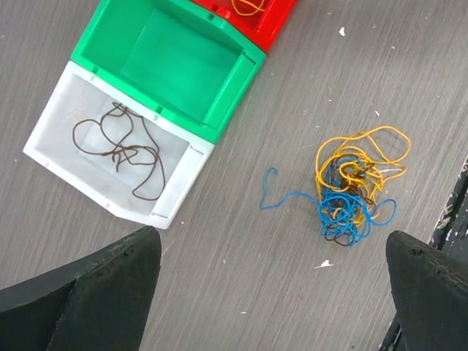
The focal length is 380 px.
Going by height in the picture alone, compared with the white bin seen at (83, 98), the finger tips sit lower.
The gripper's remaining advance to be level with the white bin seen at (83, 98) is 29.0cm.
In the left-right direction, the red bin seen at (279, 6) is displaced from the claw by 0.4cm to the right.
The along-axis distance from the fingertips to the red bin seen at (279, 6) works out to 34.8cm.
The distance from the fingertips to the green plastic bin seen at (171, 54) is 40.4cm.
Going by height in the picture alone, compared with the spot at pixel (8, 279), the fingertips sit higher.
